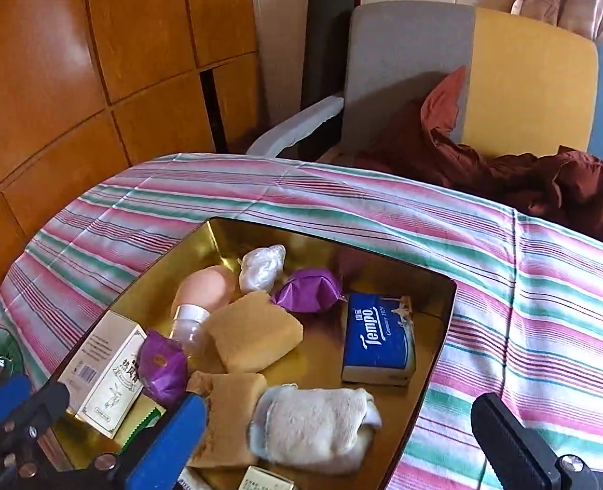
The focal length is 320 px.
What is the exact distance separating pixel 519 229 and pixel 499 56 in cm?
63.4

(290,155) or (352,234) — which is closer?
(352,234)

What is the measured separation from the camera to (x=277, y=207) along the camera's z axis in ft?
1.436

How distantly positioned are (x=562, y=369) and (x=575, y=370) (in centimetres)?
1.7

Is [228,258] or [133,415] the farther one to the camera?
[228,258]

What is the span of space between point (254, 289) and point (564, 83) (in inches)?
37.19

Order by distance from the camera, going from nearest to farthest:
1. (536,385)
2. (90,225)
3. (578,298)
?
(536,385)
(578,298)
(90,225)

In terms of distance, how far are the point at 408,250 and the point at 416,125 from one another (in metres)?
0.481

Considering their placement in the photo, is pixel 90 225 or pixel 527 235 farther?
pixel 90 225

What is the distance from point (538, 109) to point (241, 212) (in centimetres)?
82.5

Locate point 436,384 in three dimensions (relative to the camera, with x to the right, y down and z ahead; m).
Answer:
(0.103, 0.105, 0.212)

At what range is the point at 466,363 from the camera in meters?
0.220

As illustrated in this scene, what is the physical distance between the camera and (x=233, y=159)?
0.605 meters

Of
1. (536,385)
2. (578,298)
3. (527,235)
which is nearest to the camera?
(536,385)

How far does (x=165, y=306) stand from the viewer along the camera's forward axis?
1.062 feet

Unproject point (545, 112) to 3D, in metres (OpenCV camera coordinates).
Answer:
(0.646, -0.407, 0.637)

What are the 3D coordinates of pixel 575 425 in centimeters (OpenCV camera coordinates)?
(21.8, 13.5, 15.2)

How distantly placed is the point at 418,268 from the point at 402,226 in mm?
135

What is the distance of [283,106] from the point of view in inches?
53.61

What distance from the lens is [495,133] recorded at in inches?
29.68

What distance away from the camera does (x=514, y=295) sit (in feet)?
0.884

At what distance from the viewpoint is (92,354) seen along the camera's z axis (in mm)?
219

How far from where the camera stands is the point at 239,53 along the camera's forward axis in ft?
3.744
